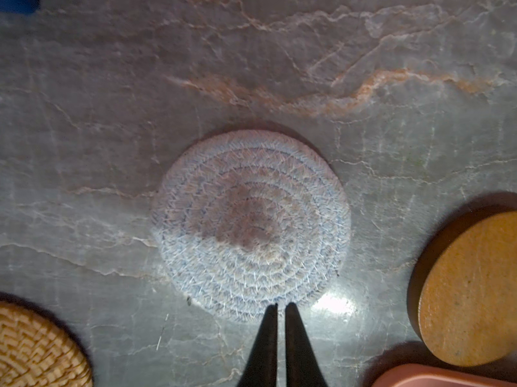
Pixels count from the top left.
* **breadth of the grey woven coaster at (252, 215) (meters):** 0.107
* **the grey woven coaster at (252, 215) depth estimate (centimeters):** 12.3
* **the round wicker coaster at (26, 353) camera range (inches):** 4.7
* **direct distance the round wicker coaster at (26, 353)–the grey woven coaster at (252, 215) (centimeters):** 14.1
